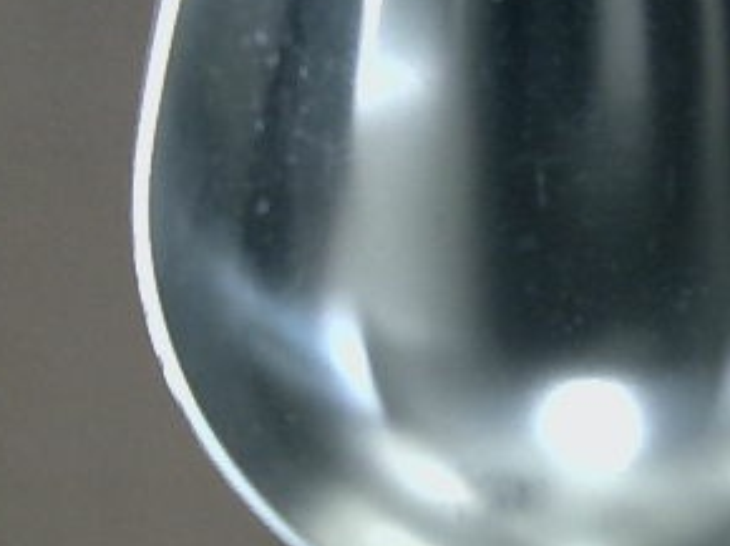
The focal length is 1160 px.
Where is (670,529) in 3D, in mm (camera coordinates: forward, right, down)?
(146, 39, 33)

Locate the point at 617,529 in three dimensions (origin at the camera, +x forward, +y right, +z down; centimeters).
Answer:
(14.7, 3.3, 3.3)

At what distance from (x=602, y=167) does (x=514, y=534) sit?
53mm

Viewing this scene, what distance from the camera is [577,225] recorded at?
16.3cm

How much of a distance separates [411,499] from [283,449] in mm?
18

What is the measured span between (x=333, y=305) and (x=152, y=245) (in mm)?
28

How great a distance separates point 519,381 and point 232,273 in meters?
0.041

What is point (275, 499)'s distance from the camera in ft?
0.447

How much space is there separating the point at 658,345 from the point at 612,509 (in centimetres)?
2.5

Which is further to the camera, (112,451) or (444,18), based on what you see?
(112,451)

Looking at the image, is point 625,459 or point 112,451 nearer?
point 625,459

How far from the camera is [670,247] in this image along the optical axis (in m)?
0.161

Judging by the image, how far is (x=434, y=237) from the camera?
16.3cm

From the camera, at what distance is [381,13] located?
165 mm

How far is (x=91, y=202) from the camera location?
0.271 metres

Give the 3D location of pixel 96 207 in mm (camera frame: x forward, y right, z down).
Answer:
(271, -60, -15)

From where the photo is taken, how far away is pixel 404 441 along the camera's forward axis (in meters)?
0.155

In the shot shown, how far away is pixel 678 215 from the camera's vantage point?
161 millimetres

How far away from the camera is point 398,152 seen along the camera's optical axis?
0.164 meters

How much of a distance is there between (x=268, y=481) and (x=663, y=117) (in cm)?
7.6
